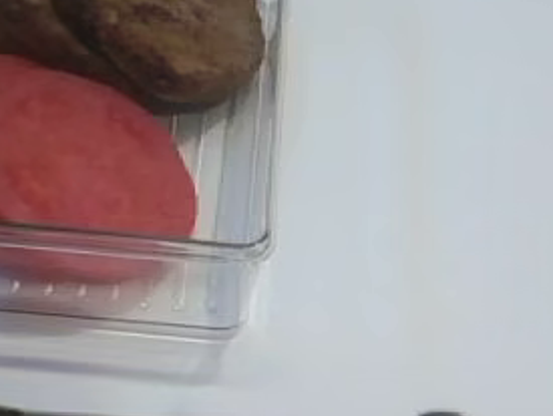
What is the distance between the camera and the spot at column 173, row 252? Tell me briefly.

Maybe 28.0 centimeters.

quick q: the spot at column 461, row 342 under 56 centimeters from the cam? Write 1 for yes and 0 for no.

1

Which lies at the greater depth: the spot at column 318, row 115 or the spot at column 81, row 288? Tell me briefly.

I think the spot at column 318, row 115.

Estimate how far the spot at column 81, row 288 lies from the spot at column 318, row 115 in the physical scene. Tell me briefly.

12.9 centimeters

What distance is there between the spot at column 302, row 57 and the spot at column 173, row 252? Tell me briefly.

That's roughly 15.9 centimeters.

